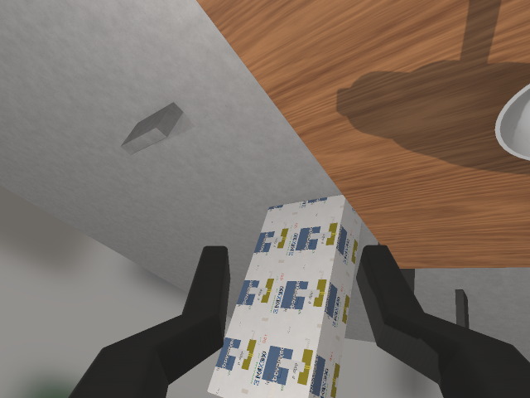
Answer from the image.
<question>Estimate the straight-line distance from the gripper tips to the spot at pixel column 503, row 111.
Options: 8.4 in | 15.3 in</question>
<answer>8.4 in</answer>
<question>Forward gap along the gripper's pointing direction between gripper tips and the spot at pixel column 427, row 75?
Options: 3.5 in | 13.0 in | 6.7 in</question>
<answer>6.7 in</answer>
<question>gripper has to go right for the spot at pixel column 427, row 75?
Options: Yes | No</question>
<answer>Yes</answer>
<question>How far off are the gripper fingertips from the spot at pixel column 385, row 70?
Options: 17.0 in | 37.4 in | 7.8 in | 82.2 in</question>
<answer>7.8 in</answer>
